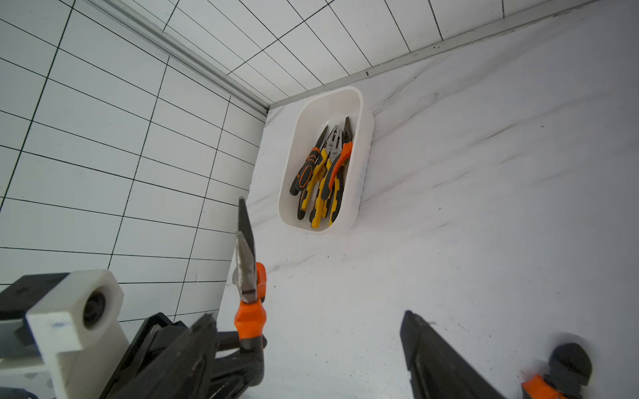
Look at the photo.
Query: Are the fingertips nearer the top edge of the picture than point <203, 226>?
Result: No.
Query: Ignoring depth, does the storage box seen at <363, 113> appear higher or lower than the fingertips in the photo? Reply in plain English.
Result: The storage box seen at <363, 113> is higher in the photo.
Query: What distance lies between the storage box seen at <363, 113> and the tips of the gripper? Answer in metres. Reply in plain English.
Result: Something like 0.33 meters.
